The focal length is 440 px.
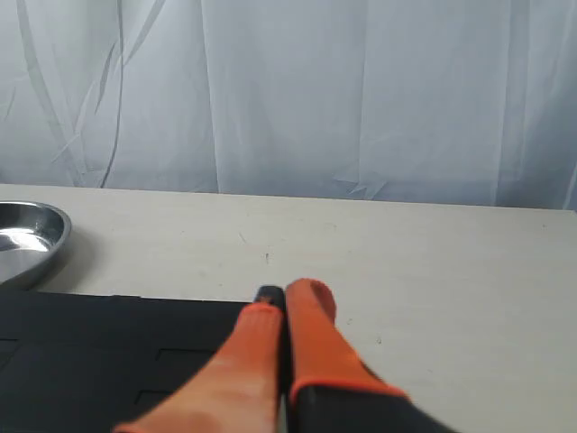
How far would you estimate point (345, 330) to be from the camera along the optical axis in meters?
0.423

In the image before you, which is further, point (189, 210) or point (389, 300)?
point (189, 210)

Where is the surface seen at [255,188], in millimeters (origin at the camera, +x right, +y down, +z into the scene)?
(-56, -18, 777)

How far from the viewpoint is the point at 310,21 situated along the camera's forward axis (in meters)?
0.649

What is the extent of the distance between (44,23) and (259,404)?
0.792 meters

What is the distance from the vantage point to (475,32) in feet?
2.067

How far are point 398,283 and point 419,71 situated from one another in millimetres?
337

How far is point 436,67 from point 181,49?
38.5 centimetres

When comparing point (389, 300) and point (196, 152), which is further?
point (196, 152)

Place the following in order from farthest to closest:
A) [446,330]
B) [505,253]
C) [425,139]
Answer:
[425,139] > [505,253] > [446,330]

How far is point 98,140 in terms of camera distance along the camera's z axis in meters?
0.774

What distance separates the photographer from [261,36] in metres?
0.667

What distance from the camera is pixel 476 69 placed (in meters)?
0.651

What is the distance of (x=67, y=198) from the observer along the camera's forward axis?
710 millimetres

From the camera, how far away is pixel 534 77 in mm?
645

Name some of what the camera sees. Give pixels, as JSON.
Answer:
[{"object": "case", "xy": [107, 353]}]

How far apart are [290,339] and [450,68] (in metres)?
0.648

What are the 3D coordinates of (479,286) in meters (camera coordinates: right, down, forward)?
(0.209, 0.096, 0.487)
